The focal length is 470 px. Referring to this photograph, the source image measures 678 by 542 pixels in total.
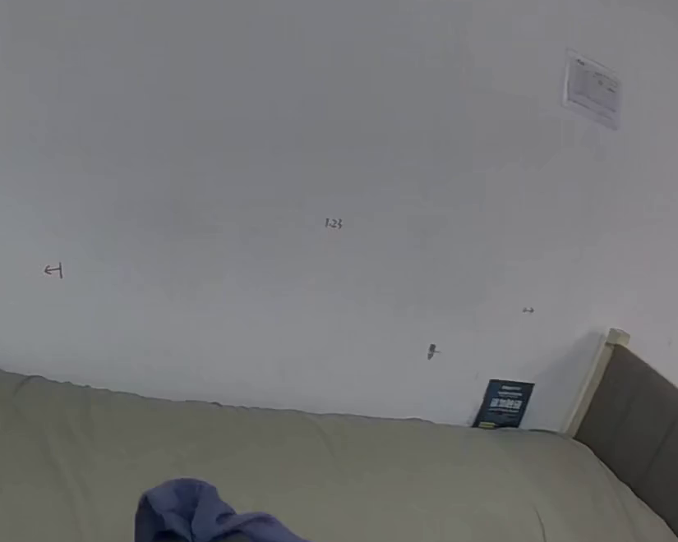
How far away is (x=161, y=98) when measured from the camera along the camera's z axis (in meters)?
0.924

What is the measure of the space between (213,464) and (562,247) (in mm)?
1068

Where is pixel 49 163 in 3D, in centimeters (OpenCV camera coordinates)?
(-62.7, -26.3, 89.2)

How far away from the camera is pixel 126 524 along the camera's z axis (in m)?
0.617

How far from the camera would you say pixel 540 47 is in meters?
1.096

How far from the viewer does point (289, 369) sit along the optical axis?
1.155m

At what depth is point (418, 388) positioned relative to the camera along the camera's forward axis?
1.260 meters

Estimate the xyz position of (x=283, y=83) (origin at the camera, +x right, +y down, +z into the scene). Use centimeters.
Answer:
(-10.1, -41.3, 98.0)

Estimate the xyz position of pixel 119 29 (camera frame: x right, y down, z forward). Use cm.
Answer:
(-43.4, -54.6, 86.1)

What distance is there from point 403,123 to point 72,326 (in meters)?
0.930

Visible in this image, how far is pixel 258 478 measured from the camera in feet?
2.752

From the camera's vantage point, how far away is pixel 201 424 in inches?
37.75

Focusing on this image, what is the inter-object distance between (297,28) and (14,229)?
80.1 centimetres

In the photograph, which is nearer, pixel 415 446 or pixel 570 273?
pixel 415 446

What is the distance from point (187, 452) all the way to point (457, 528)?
0.572 meters

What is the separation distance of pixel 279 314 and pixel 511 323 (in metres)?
0.654

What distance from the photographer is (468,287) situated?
1213 millimetres

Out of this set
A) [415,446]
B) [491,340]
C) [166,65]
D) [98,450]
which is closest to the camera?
[98,450]

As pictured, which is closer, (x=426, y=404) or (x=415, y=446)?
(x=415, y=446)

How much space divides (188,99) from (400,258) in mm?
610

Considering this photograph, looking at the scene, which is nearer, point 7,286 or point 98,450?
point 98,450

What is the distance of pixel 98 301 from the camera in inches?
39.25

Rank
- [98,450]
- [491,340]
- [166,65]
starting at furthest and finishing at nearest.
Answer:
[491,340], [166,65], [98,450]
